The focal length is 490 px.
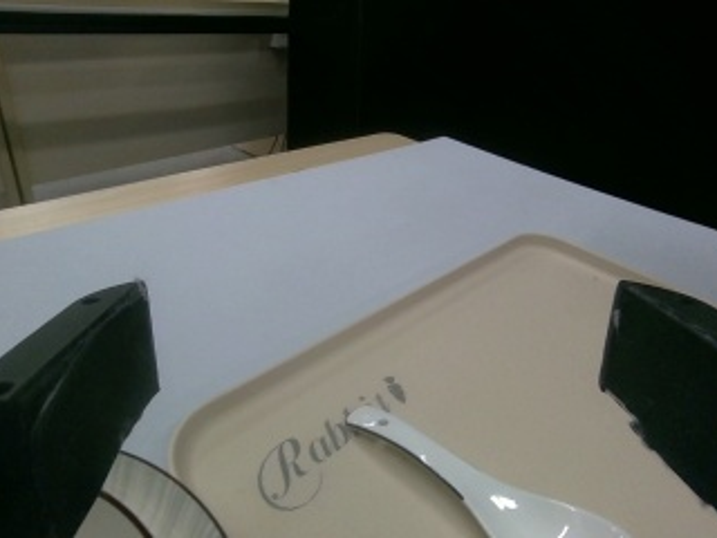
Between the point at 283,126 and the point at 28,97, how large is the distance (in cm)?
88.7

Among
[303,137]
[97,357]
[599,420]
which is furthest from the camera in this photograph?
[303,137]

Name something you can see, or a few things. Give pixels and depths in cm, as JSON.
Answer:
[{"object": "white ceramic spoon", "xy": [480, 485], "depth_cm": 22.3}, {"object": "flat beige plastic tray", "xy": [547, 337], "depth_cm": 33.6}]

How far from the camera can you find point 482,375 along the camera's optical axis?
29.3cm

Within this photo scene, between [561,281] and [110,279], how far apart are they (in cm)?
34.1

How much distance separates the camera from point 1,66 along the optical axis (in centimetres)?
111.4

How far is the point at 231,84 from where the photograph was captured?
161.5 centimetres

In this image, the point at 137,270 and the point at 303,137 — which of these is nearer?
the point at 137,270

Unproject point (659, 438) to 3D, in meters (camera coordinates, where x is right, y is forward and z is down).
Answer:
(0.050, 0.083, 0.028)

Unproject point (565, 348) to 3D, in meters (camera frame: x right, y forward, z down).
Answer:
(0.136, 0.328, 0.052)

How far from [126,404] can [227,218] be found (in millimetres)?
352

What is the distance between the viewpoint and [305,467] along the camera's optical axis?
0.728 ft

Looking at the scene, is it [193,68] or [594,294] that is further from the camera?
[193,68]

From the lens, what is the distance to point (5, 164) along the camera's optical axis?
3.939ft

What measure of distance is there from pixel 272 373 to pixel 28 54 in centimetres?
132.0

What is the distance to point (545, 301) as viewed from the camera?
14.74 inches

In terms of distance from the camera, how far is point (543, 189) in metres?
0.583

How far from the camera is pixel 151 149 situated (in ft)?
4.921
